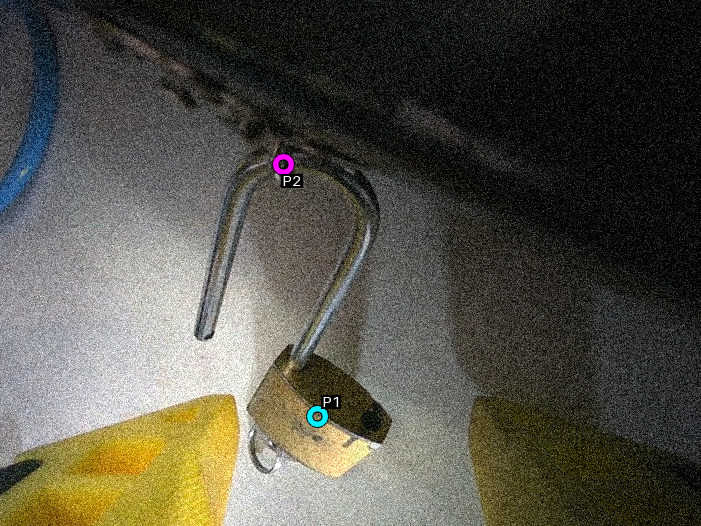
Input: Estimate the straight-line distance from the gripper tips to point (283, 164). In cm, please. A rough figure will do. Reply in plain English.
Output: Approximately 6 centimeters.
